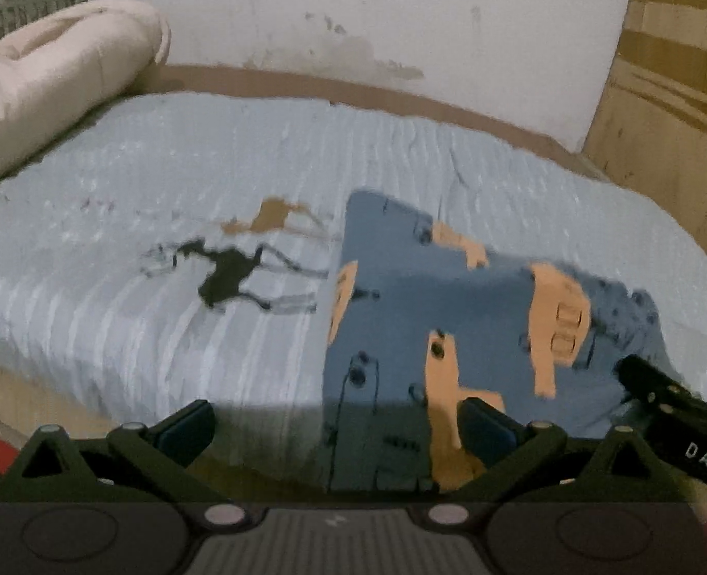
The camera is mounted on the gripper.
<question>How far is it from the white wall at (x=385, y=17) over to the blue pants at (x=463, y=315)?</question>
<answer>approx 142.2 centimeters</answer>
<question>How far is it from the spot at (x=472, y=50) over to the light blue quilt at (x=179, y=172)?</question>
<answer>approx 133.7 centimeters</answer>
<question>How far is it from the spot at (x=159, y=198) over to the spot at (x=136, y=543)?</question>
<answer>approx 30.8 centimeters</answer>
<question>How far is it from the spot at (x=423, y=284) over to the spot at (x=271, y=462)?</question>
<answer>approx 11.7 centimeters</answer>
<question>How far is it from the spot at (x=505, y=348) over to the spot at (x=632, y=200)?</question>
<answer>approx 70.1 centimeters</answer>
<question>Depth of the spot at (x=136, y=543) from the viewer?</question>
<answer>Depth: 4.3 centimeters.</answer>
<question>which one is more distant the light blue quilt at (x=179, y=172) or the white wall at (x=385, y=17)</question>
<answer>Looks like the white wall.</answer>
